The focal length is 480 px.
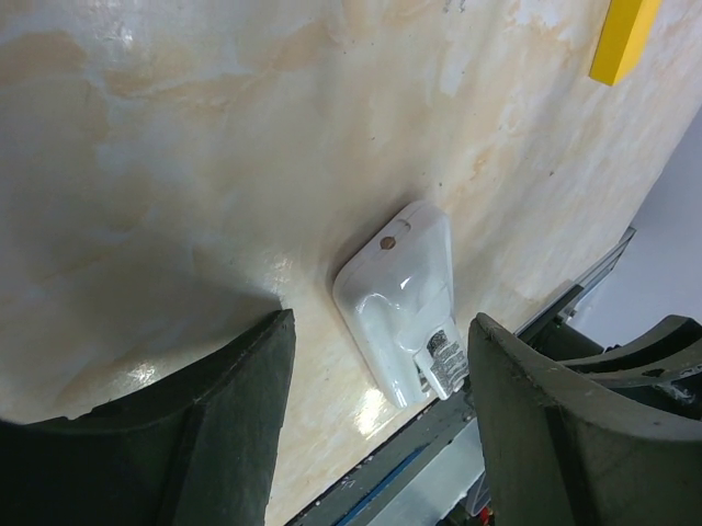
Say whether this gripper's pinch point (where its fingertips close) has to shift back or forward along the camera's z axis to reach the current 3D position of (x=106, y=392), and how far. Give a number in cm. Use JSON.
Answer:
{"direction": "back", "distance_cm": 3.3}

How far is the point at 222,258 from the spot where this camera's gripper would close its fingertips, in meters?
0.054

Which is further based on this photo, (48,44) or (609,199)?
(609,199)

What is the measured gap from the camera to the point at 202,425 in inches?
2.99

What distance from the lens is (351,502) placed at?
332 mm

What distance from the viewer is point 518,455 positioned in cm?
9.1

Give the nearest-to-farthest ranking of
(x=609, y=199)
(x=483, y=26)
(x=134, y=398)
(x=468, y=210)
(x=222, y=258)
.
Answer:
1. (x=134, y=398)
2. (x=222, y=258)
3. (x=483, y=26)
4. (x=468, y=210)
5. (x=609, y=199)

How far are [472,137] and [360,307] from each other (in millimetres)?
78

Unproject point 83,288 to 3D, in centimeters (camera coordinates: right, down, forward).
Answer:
(-5.3, 0.5, 9.7)

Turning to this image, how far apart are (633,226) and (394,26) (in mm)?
714

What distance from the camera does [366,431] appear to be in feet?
0.917

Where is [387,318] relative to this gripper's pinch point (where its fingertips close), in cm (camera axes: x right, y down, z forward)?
(0.5, 0.0, 1.8)

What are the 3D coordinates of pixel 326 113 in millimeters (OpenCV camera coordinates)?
(-6, -37, 117)

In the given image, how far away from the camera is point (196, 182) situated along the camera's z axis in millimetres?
102

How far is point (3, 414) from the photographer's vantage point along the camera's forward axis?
9.9 centimetres

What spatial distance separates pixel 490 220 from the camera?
0.240 meters

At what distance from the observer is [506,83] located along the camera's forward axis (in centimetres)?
17.3

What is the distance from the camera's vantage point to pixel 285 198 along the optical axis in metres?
0.123

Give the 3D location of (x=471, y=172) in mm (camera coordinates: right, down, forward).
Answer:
(49, -37, 192)

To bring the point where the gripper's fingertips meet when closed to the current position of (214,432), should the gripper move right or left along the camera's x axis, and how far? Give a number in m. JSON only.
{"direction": "left", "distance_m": 0.031}

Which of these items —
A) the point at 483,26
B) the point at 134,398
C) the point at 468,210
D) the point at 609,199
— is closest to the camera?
the point at 134,398

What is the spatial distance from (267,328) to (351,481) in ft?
0.731

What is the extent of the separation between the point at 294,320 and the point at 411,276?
0.137ft

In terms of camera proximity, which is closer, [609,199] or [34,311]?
[34,311]

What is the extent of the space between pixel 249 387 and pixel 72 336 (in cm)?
3.8

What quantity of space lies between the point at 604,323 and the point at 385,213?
2.456 ft

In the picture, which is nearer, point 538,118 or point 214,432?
point 214,432
